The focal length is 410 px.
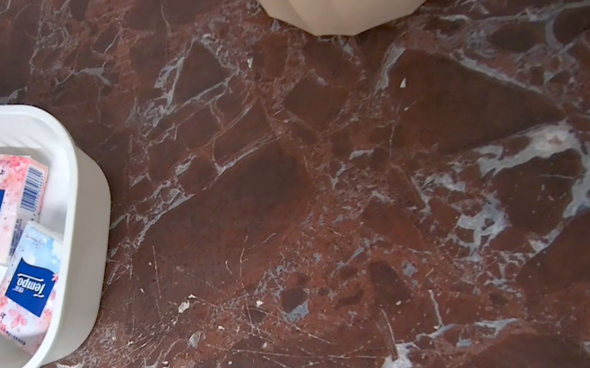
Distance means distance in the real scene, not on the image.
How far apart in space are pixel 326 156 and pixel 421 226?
0.07 meters

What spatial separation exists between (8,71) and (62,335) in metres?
0.23

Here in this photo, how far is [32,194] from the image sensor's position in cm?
27.0

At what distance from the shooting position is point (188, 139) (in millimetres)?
297

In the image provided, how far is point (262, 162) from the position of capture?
28.7 cm

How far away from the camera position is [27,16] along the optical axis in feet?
1.10

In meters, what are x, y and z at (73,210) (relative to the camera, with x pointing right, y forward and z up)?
(-0.127, 0.219, -0.013)

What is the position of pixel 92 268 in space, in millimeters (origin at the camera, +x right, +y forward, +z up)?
(-129, 240, -50)

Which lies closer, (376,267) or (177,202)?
(376,267)

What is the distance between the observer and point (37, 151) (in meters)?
0.27

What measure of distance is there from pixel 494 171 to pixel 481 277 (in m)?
0.06

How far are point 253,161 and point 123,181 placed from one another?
9.9 cm

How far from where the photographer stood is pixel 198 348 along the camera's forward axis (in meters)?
0.26

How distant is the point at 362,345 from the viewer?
0.833 ft

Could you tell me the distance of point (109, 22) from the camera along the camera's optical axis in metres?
0.33

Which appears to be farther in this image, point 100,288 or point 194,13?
point 194,13

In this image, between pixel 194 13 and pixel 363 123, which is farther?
pixel 194 13

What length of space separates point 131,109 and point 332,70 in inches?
5.86

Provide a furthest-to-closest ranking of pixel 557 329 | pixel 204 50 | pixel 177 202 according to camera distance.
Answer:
pixel 204 50 → pixel 177 202 → pixel 557 329

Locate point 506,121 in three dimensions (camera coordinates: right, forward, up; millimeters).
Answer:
(121, 280, 32)

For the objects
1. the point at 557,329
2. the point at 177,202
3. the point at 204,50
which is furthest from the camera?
the point at 204,50

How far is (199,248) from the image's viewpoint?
0.907 ft

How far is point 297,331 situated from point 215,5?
22.7 cm
